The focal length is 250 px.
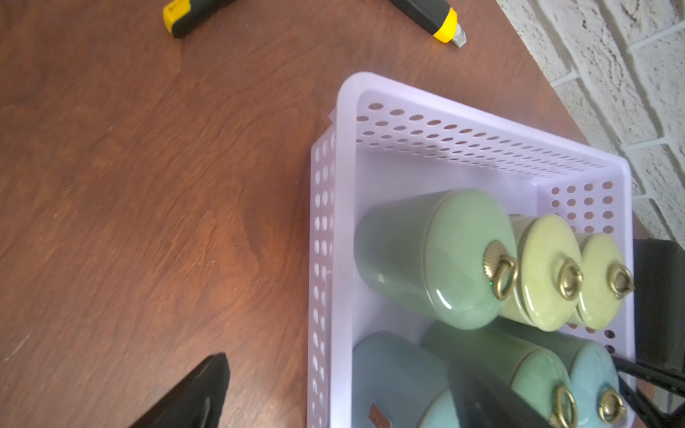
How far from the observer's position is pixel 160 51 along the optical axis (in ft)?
0.508

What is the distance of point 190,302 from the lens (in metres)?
0.156

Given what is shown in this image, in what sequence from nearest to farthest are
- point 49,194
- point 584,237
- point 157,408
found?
point 157,408
point 49,194
point 584,237

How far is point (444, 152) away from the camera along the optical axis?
22.3 cm

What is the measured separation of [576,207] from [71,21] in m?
0.454

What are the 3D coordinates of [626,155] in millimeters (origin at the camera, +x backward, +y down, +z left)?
(-461, -100, -518)

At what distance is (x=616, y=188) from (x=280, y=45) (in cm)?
35.5

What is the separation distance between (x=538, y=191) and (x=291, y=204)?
319mm

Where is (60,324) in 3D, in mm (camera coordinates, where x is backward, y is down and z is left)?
(-130, 55, 151)

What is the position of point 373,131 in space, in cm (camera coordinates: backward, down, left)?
(-17.9, -5.5, -2.2)

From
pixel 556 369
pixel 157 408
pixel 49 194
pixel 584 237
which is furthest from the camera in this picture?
pixel 584 237

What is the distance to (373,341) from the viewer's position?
0.637 feet

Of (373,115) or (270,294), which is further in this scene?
(270,294)

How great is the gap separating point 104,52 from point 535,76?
18.02 inches

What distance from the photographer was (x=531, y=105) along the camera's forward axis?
0.339 m

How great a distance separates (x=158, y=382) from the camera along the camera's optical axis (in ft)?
0.482

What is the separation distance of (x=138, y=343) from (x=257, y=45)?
0.650 feet

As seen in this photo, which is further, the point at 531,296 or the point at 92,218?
the point at 531,296

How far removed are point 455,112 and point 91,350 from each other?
24.5 centimetres

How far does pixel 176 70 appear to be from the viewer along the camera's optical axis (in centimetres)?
15.8

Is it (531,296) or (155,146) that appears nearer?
(155,146)

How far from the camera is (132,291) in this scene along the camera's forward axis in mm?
144

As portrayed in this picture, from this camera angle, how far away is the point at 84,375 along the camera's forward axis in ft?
0.436
